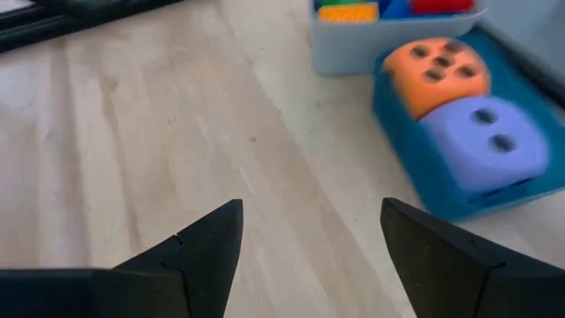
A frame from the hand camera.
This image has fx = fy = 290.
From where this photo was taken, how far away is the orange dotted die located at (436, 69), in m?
That's 0.265 m.
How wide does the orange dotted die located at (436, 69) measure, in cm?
Something like 8.6 cm.
